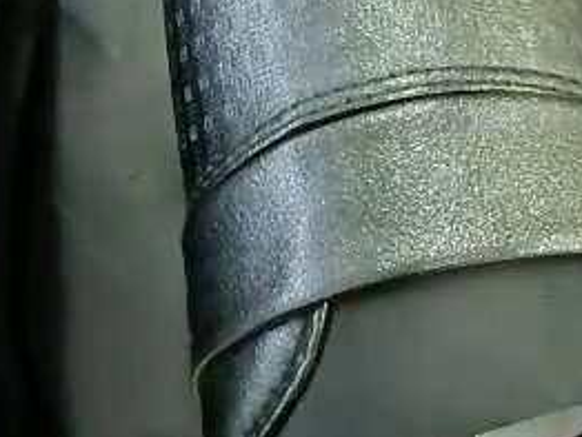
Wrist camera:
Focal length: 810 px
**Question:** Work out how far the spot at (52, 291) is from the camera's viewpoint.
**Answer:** It's about 21 centimetres away.

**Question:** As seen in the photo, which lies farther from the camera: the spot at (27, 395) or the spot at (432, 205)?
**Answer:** My answer is the spot at (27, 395).

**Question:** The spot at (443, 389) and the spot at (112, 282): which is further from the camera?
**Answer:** Farther: the spot at (112, 282)

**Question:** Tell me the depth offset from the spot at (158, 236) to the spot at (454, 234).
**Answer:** My estimate is -11 centimetres.

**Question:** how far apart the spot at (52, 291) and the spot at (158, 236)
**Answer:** They're about 3 centimetres apart.

